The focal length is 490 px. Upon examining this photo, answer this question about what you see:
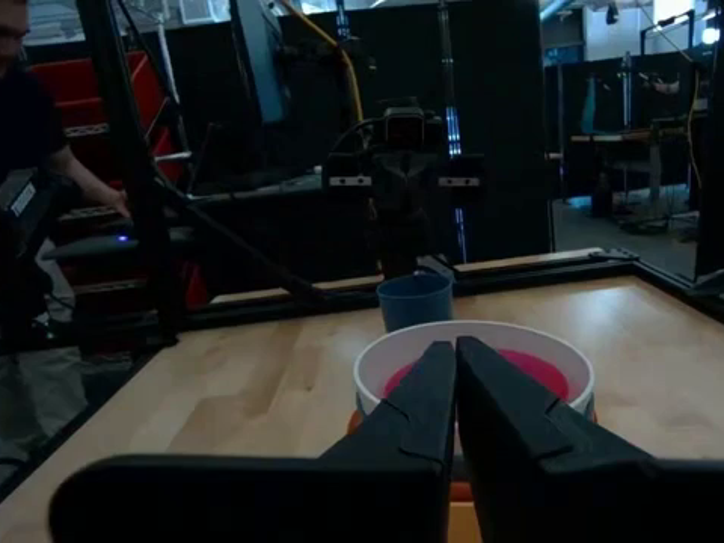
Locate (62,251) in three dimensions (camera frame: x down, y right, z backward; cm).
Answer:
(-4.6, -68.4, -118.2)

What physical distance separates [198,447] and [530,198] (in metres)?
2.542

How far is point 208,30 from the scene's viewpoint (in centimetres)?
241.5

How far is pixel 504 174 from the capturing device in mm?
2658

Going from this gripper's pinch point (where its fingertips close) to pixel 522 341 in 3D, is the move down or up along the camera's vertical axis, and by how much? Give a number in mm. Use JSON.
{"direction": "down", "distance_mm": 33}

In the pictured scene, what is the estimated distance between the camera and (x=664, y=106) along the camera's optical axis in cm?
430.3

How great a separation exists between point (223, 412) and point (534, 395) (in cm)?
49.0

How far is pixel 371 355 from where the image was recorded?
1.111 ft

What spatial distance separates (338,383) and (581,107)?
5.155 metres

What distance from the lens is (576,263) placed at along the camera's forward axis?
0.794m

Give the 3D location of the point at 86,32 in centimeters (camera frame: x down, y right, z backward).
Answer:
(-31.2, -35.7, -67.0)

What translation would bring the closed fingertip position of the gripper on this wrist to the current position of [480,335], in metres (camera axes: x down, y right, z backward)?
(0.030, 0.072, -0.263)

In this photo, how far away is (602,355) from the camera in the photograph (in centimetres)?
50.7

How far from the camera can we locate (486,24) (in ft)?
8.238

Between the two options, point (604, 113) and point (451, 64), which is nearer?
point (451, 64)

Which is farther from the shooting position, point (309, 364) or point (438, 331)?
point (309, 364)

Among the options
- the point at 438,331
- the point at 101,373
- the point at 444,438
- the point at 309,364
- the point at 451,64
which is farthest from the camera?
the point at 451,64

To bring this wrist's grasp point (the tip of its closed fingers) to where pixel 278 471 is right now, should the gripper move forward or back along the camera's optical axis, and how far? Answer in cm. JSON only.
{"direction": "back", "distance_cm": 7.2}

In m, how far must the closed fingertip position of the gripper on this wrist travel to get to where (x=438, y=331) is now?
0.270

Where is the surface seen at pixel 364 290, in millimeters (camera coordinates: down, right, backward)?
(31, 6, -815)

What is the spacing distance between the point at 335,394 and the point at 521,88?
2.487 m

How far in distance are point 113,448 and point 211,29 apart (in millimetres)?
2394

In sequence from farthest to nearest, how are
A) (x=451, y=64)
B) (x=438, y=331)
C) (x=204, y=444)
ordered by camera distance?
(x=451, y=64) > (x=204, y=444) > (x=438, y=331)

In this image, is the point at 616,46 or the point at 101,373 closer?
the point at 101,373

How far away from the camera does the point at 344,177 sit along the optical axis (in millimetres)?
578

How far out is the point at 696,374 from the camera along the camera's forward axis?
44.2cm

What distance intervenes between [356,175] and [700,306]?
1.487 feet
